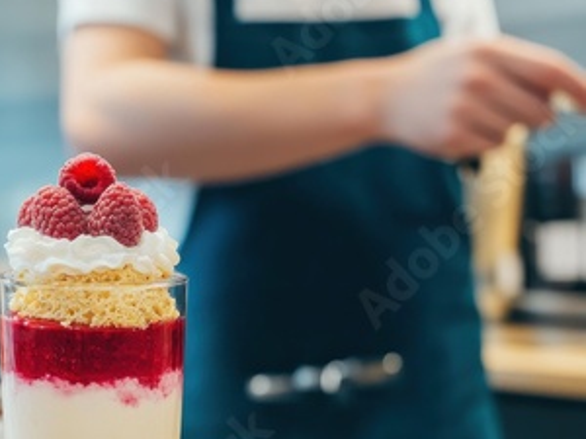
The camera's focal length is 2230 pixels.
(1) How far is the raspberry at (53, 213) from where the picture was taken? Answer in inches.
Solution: 32.3 inches
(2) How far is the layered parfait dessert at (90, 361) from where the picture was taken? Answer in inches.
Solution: 32.1 inches
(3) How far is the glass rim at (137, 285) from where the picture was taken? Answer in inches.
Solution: 32.1 inches
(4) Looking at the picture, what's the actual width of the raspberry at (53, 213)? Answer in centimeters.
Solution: 2.5 centimeters
